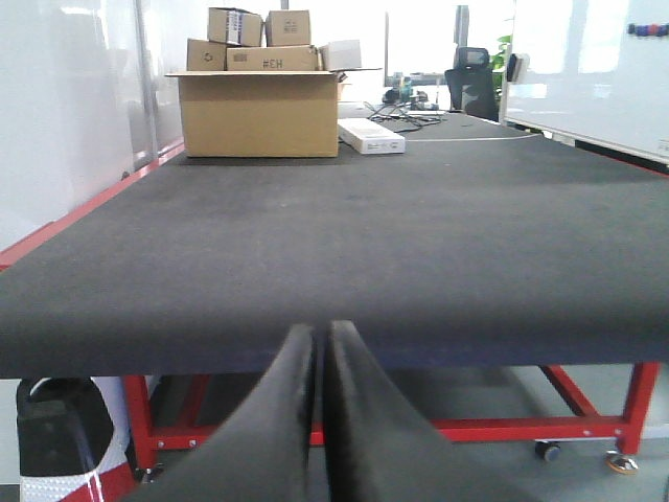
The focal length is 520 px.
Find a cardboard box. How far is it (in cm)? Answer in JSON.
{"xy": [237, 114], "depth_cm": 148.4}
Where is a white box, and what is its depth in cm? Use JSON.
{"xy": [340, 54], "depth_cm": 137.3}
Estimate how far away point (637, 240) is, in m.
0.799
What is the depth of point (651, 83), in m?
1.327
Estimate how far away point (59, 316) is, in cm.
59.9
